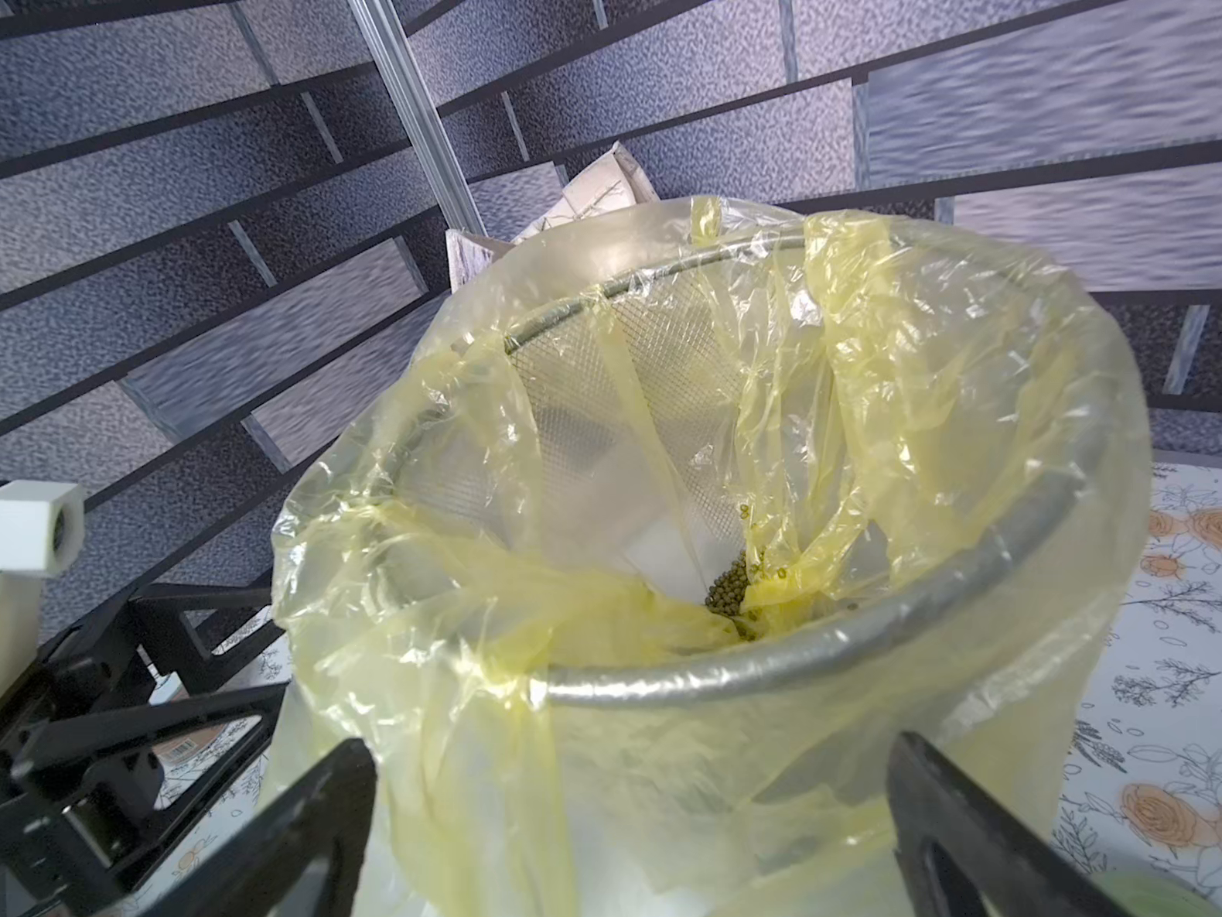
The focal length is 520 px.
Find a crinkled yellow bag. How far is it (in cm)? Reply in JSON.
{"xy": [845, 398], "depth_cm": 23.9}
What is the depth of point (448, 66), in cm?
65.9
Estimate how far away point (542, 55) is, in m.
0.58
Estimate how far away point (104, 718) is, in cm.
19.3
